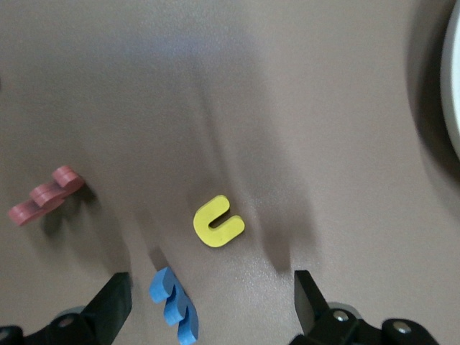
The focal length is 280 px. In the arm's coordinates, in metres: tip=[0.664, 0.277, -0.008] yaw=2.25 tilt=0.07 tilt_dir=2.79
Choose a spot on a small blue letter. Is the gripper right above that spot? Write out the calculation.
Small blue letter: at (173, 310)
Spot straight below the gripper: (213, 274)
Gap right in the picture ≈ -0.019 m
Gap up in the picture ≈ -0.006 m
Picture right, in the arm's axes = (cos(yaw), sin(yaw)) = (cos(2.25), sin(2.25)) = (-0.628, 0.778)
Picture up, in the arm's axes = (-sin(yaw), cos(yaw)) = (-0.778, -0.628)
Move = gap right · picture right + gap up · picture up = -0.019 · (-0.628, 0.778) + (-0.006) · (-0.778, -0.628) = (0.017, -0.011) m
Goal = tip + move = (0.664, 0.277) + (0.017, -0.011) = (0.681, 0.266) m
Length of the move = √(0.017² + (-0.011)²) = 0.02025 m
Lined up (within 0.02 m)? 0.02025 ≥ 0.02, so no
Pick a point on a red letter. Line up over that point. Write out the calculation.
Red letter: at (45, 195)
Spot straight below the gripper: (213, 274)
Gap right in the picture ≈ -0.077 m
Gap up in the picture ≈ 0.053 m
Picture right, in the arm's axes = (cos(yaw), sin(yaw)) = (cos(2.25), sin(2.25)) = (-0.628, 0.778)
Picture up, in the arm's axes = (-sin(yaw), cos(yaw)) = (-0.778, -0.628)
Move = gap right · picture right + gap up · picture up = -0.077 · (-0.628, 0.778) + 0.053 · (-0.778, -0.628) = (0.007, -0.093) m
Goal = tip + move = (0.664, 0.277) + (0.007, -0.093) = (0.671, 0.184) m
Length of the move = √(0.007² + (-0.093)²) = 0.093 m
Lined up to begin with (within 0.02 m)? 0.093 ≥ 0.02, so no
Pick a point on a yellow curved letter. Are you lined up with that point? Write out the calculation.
Yellow curved letter: at (205, 228)
Spot straight below the gripper: (213, 274)
Gap right in the picture ≈ -0.003 m
Gap up in the picture ≈ 0.031 m
Picture right, in the arm's axes = (cos(yaw), sin(yaw)) = (cos(2.25), sin(2.25)) = (-0.628, 0.778)
Picture up, in the arm's axes = (-sin(yaw), cos(yaw)) = (-0.778, -0.628)
Move = gap right · picture right + gap up · picture up = -0.003 · (-0.628, 0.778) + 0.031 · (-0.778, -0.628) = (-0.022, -0.022) m
Goal = tip + move = (0.664, 0.277) + (-0.022, -0.022) = (0.642, 0.255) m
Length of the move = √((-0.022)² + (-0.022)²) = 0.031 m
Lined up (within 0.02 m)? 0.031 ≥ 0.02, so no
